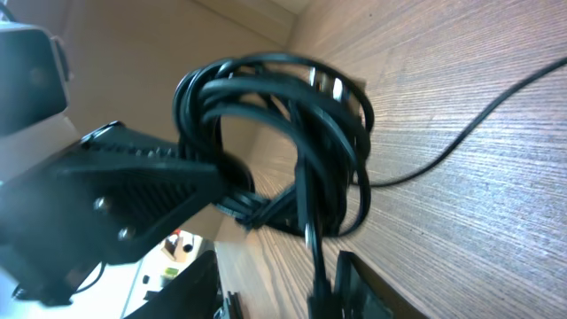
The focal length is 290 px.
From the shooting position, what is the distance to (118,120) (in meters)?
0.835

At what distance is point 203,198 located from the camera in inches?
5.56

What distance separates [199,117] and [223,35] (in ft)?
2.698

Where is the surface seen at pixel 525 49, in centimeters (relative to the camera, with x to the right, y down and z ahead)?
(16.4, -7.3, 19.0)

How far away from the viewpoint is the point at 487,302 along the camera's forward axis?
16.3 cm

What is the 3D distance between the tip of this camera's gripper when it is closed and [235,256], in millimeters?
606

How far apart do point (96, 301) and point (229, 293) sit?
2.080 metres

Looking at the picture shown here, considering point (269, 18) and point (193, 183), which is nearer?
point (193, 183)

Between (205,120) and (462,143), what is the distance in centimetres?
18.9

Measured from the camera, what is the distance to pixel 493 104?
199mm

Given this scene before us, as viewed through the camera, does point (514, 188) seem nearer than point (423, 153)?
Yes

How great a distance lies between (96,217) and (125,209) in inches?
0.52

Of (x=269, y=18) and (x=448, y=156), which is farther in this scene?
(x=269, y=18)

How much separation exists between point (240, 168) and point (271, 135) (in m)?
0.567

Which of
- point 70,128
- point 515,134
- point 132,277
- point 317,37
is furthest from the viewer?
point 132,277

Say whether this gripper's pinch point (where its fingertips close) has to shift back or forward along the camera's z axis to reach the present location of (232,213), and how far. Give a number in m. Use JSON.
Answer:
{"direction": "forward", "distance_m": 0.052}

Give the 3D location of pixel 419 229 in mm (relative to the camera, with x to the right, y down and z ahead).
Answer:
(108, 55, 221)

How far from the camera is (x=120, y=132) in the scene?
16.3cm

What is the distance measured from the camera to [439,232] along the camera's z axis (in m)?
0.204

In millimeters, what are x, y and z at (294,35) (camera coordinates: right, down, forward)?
(41, -362, 836)

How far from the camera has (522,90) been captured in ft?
0.604

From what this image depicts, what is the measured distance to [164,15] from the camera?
81.9 centimetres

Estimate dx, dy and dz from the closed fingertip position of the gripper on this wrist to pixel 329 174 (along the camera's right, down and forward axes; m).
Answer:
(0.018, -0.029, 0.012)

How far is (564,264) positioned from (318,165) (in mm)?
137

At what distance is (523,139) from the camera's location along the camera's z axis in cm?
17.4

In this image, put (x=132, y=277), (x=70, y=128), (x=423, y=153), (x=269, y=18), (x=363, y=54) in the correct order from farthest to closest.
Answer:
1. (x=132, y=277)
2. (x=269, y=18)
3. (x=363, y=54)
4. (x=423, y=153)
5. (x=70, y=128)

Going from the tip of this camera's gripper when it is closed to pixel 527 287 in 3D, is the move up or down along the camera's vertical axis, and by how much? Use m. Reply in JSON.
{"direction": "down", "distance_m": 0.032}
